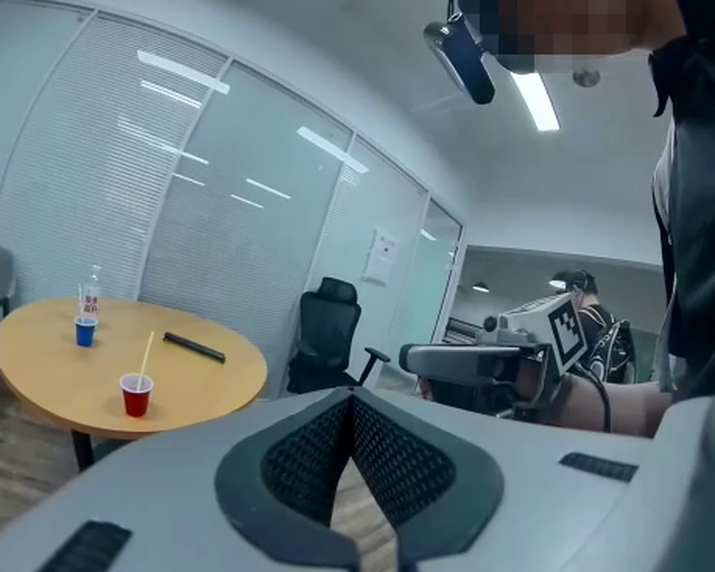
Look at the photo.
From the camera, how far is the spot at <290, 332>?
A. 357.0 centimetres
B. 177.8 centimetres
B
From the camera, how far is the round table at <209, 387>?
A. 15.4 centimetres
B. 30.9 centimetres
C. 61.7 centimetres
C
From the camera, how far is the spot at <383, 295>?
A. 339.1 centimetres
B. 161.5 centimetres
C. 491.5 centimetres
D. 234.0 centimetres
D
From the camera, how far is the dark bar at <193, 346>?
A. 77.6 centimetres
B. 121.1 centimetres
A
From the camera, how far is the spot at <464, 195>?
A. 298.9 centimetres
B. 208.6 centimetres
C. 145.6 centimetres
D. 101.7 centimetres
A
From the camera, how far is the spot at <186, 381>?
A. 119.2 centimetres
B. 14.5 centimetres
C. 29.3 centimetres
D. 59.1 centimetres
D
